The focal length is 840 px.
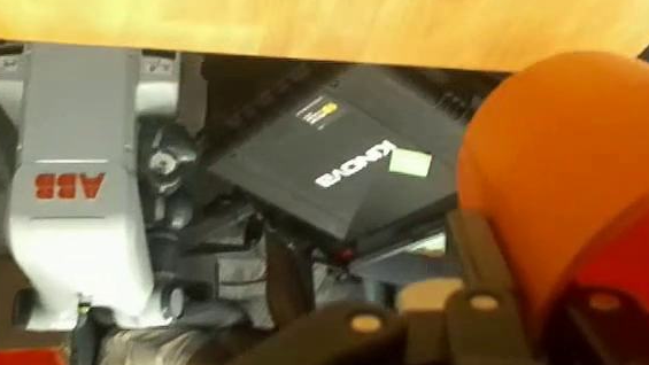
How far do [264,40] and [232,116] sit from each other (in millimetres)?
1126

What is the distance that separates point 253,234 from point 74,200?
2.866 feet

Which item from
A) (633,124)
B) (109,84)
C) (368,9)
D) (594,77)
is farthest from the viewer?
(109,84)

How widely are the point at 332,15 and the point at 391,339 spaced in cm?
49.8

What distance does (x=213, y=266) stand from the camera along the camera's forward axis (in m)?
2.389

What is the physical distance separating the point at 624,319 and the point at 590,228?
0.014m

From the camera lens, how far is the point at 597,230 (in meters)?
0.125

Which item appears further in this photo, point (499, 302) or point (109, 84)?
point (109, 84)

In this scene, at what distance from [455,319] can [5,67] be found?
1.647 metres

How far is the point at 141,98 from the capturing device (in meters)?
1.728

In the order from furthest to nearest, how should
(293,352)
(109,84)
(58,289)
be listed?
(58,289), (109,84), (293,352)

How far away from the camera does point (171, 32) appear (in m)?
0.603

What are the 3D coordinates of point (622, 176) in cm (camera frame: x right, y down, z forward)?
(4.6, -0.1, 12.8)

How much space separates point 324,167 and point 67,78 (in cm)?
56.0

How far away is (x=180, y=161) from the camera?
180.4 centimetres

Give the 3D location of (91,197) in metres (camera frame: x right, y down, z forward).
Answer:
(-0.418, 0.027, 1.520)

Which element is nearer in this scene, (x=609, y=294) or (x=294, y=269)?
(x=609, y=294)

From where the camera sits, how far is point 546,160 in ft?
0.485

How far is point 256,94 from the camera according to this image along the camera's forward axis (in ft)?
5.553

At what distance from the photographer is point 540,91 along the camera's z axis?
0.561ft

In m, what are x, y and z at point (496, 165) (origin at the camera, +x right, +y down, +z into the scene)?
(0.034, -0.003, 0.166)

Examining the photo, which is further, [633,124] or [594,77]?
[594,77]

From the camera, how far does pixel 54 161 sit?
60.66 inches
